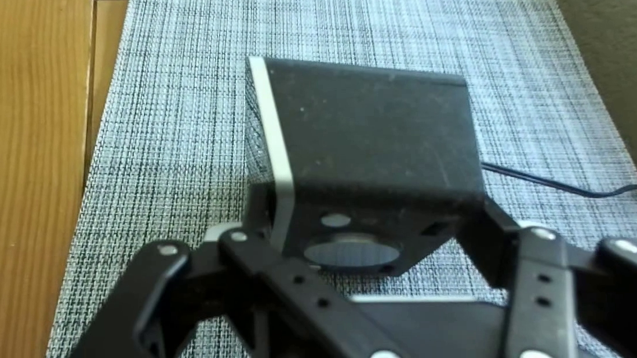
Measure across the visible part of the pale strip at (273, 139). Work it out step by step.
True span ≈ 6.6 cm
Edges: (264, 58), (285, 240)
Span in pixels = √((285 - 264)² + (240 - 58)²) = 183 px
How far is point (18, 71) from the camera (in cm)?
25.7
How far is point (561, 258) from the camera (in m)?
0.108
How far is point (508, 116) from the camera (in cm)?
28.2
